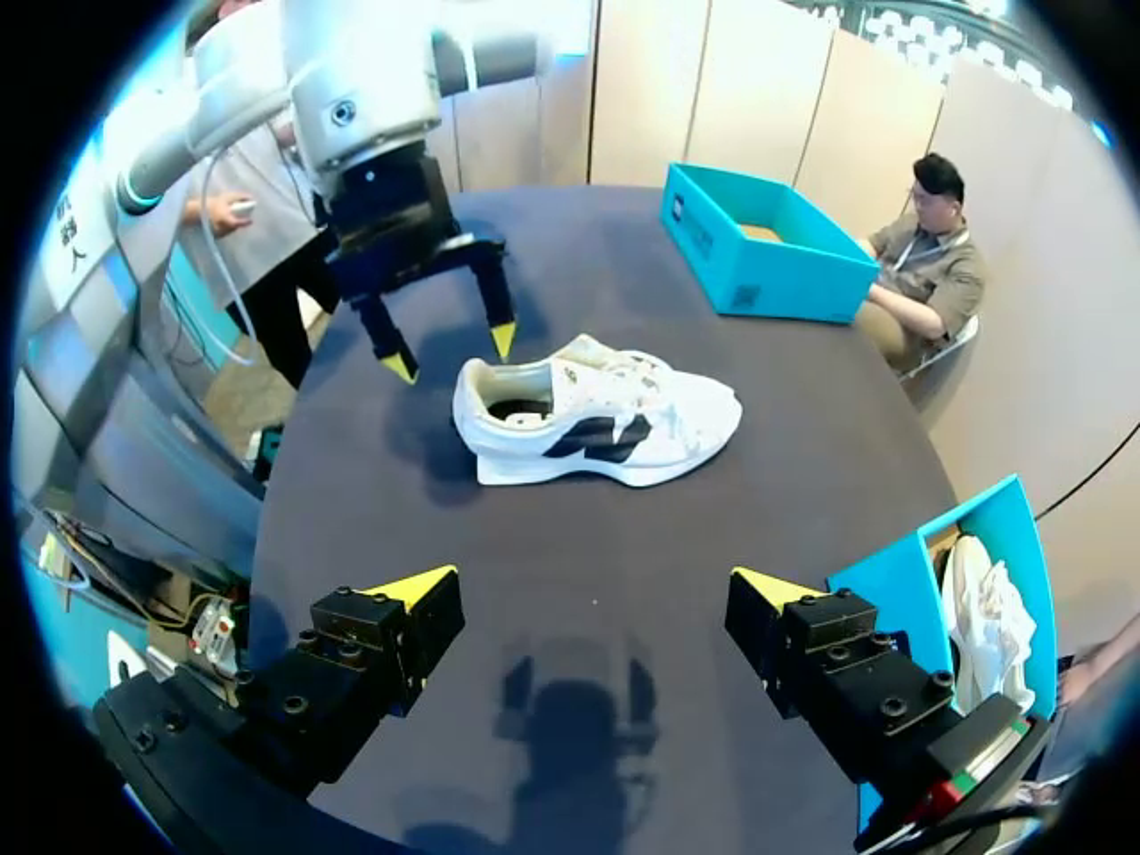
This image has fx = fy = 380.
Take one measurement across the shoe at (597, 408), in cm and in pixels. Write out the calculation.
Real span ≈ 13.1 cm
Endpoints: (597, 341), (597, 476)
Apparent span = 476 − 341 = 135 px
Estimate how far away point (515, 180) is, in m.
1.748
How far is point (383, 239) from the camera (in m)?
0.163
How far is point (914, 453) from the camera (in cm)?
42.1
